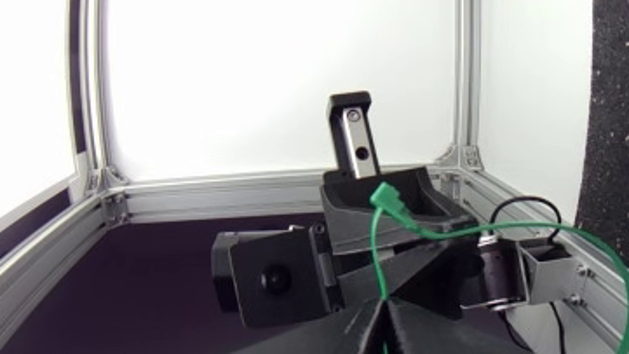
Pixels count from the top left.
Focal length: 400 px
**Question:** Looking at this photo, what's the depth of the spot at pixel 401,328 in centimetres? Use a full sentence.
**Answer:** The spot at pixel 401,328 lies at roughly 7.5 cm from the camera.

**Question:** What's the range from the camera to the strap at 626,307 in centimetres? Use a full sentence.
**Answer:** The camera sees the strap at 626,307 at a depth of 28.3 cm.

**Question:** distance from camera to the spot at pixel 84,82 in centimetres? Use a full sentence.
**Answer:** The spot at pixel 84,82 has a depth from the camera of 68.7 cm.

